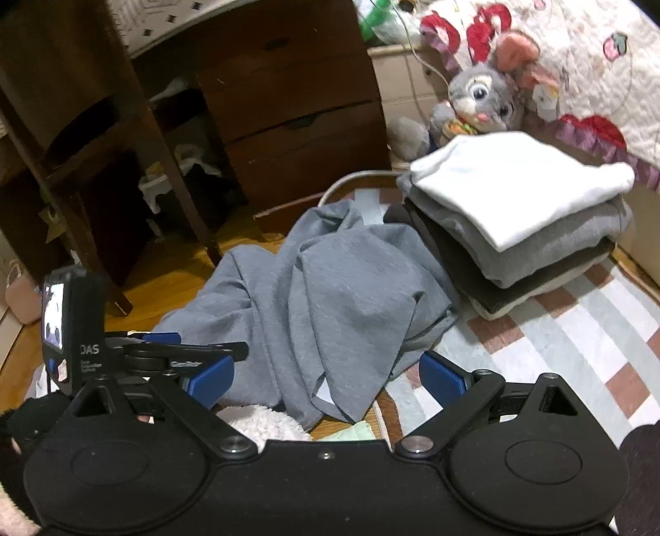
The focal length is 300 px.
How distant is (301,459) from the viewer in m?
0.054

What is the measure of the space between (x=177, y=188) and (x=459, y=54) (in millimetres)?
688

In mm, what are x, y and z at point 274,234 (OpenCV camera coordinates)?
(-112, -122, 711)

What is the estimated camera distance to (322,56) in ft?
1.517

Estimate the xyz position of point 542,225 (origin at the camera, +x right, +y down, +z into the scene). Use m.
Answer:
(0.222, -0.061, 0.247)

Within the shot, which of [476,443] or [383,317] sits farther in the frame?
[383,317]

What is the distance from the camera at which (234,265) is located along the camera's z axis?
53.2cm

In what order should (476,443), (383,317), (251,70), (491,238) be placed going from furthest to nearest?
1. (251,70)
2. (383,317)
3. (491,238)
4. (476,443)

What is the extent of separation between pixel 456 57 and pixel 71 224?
0.969 metres

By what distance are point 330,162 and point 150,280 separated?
578 mm

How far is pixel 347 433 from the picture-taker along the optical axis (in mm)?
337

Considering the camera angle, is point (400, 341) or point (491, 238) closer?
point (491, 238)

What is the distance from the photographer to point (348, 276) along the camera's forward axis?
37.6 centimetres

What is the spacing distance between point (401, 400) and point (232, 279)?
33.6 centimetres

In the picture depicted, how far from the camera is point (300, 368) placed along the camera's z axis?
1.218 feet

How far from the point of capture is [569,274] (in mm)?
328

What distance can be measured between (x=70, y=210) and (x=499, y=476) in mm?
828

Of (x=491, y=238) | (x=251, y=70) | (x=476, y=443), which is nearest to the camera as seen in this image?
(x=476, y=443)

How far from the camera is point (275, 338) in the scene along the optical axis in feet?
1.317

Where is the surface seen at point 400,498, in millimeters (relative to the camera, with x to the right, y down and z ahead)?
(14, 37, 43)

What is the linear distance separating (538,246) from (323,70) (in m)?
0.484

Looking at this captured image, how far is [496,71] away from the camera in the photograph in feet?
1.503

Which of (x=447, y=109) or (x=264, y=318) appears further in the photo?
(x=447, y=109)
